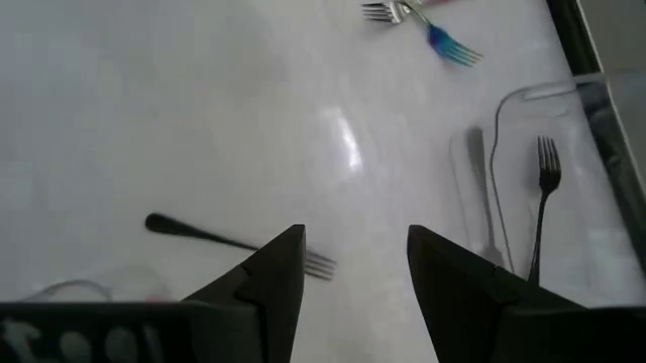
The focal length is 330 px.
The actual distance between the spot at pixel 627,99 and the spot at pixel 92,183 is close to 61.5 centimeters.
Going straight from the spot at pixel 317,109 to the spot at pixel 587,103 covers 33.9 centimeters.
From the viewpoint of this photo, the spot at pixel 171,83 is 36.3 centimeters away.
In camera coordinates, the spot at pixel 92,183 has a depth of 34.5 centimeters.
